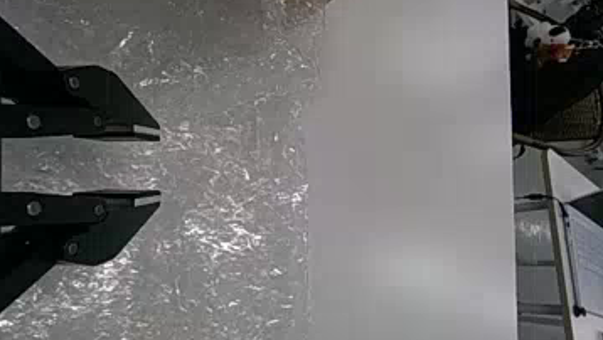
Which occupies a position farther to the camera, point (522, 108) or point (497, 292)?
point (522, 108)

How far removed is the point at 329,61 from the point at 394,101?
89 mm

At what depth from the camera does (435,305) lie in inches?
13.41

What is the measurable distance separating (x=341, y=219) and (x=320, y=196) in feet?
0.087

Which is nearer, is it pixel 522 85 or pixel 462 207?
pixel 462 207

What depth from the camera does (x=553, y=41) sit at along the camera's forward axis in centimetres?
105.4

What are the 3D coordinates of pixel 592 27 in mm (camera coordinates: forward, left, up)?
(2366, -1936, 950)

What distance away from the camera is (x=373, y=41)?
14.58 inches

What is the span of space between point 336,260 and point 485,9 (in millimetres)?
476

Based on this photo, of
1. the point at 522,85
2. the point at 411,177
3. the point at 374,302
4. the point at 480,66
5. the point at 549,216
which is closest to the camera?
the point at 374,302

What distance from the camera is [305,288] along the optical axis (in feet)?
0.859

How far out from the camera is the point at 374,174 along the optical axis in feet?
1.082

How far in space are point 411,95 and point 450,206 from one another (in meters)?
0.126

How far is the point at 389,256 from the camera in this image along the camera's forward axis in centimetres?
32.0

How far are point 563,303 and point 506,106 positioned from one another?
1.789 ft

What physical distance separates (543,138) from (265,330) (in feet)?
4.369

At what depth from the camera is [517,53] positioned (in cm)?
113.6

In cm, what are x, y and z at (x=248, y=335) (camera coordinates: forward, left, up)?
(23.7, 3.4, -10.7)

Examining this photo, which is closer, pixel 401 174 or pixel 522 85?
pixel 401 174

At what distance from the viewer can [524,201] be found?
3.036 feet

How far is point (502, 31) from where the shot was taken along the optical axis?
555mm

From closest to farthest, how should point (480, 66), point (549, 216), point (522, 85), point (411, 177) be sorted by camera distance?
1. point (411, 177)
2. point (480, 66)
3. point (549, 216)
4. point (522, 85)

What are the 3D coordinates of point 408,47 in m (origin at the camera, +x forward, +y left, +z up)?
(0.406, -0.120, 0.138)
